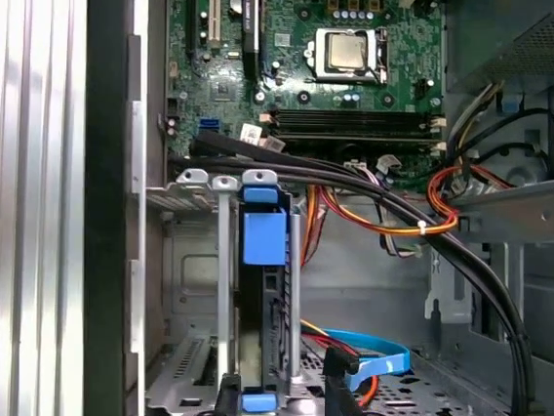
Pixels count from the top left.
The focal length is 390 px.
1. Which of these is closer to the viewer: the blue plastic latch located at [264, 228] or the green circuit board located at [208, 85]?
blue plastic latch
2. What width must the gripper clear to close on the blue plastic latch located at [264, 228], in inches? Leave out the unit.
0.8
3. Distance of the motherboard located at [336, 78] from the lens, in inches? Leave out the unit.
13.2
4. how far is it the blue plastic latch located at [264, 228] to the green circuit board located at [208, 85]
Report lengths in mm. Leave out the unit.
196
